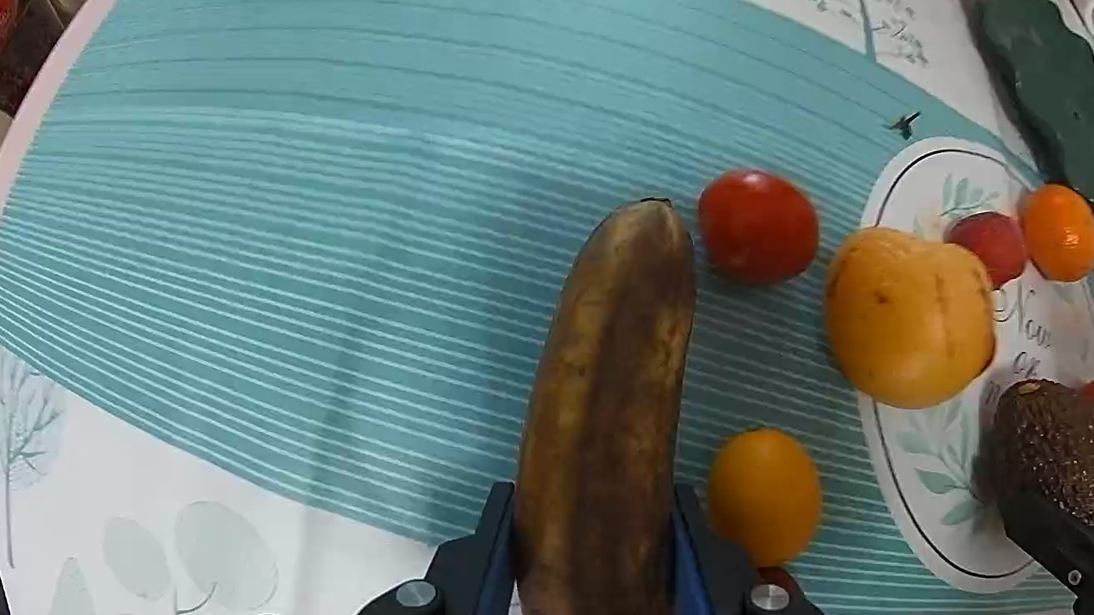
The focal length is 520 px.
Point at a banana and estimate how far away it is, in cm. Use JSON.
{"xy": [607, 472], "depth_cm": 9.6}
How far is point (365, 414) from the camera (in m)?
0.134
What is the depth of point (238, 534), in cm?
12.5
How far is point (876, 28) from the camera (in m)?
0.177
